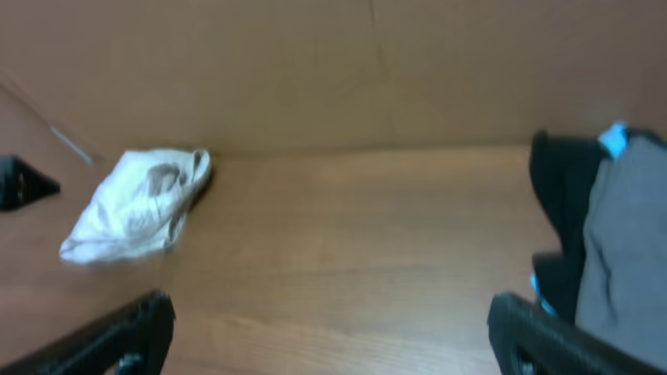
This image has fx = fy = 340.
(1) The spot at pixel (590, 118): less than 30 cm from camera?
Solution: no
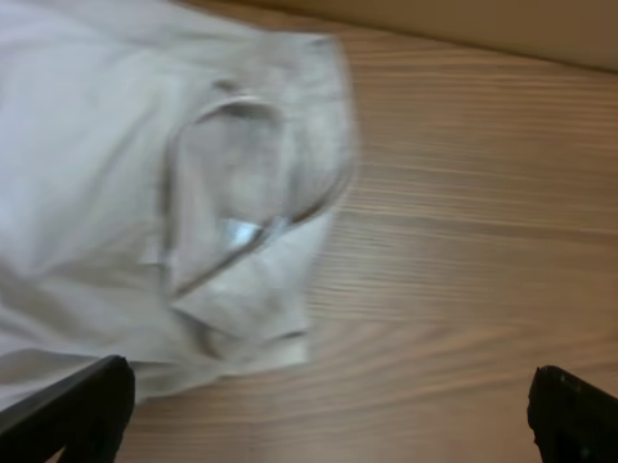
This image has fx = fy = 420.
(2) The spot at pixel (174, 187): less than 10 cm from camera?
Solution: no
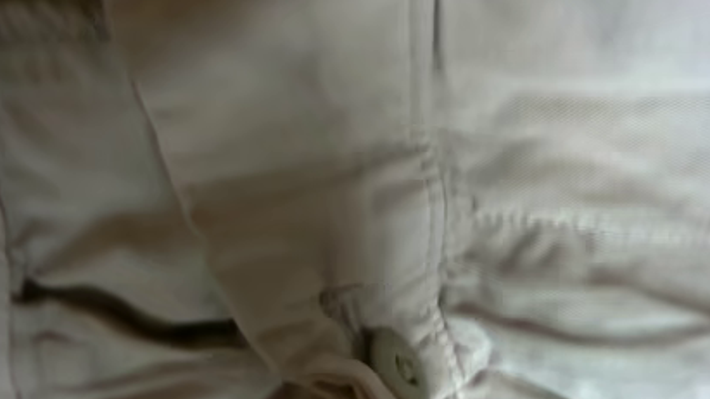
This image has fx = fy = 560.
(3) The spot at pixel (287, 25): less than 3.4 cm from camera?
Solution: no
